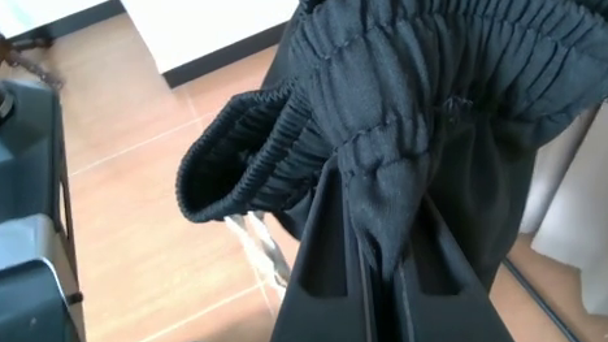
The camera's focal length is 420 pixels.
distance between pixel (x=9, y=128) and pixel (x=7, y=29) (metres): 2.2
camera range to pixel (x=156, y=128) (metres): 1.8
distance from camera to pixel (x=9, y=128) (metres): 0.5
